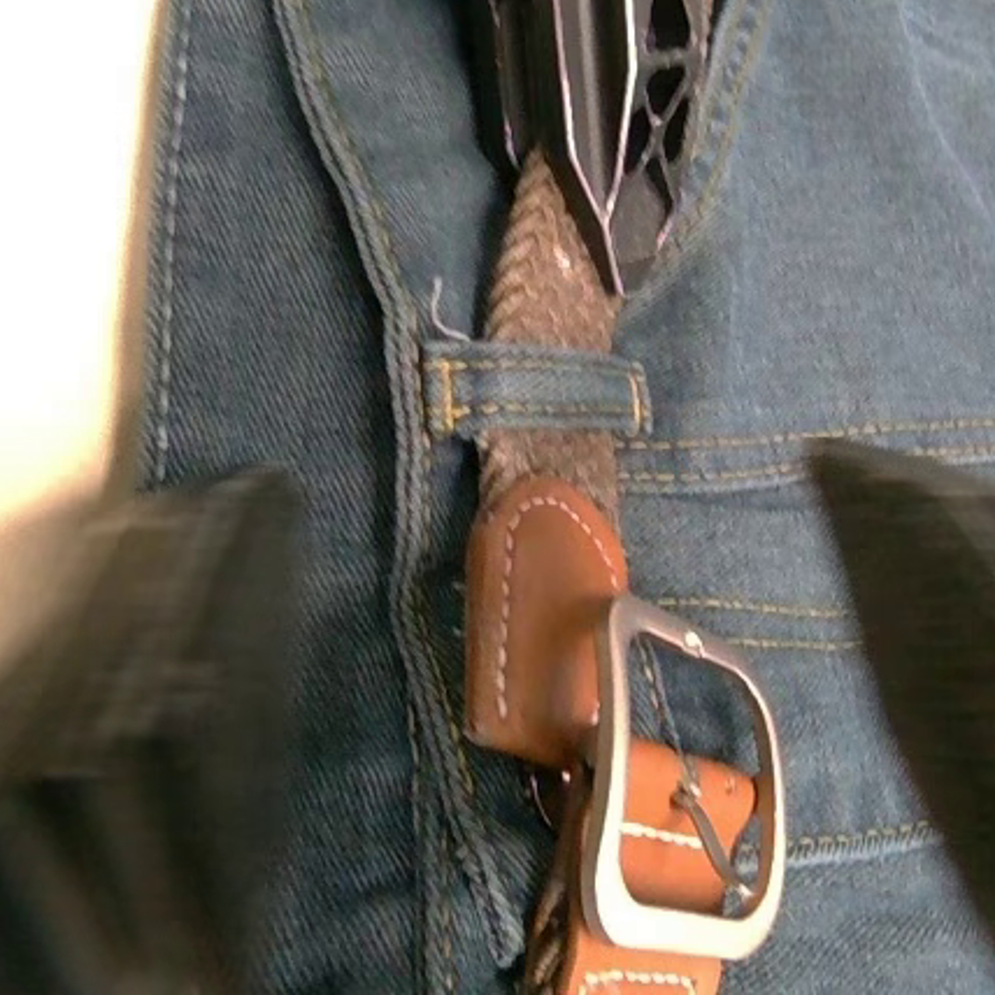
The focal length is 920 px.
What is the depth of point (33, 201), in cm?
12.4
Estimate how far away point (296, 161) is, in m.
0.12
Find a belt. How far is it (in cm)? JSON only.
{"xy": [589, 40], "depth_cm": 12.7}
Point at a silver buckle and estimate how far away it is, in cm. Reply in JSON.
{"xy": [619, 919], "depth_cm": 9.7}
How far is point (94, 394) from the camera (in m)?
0.12
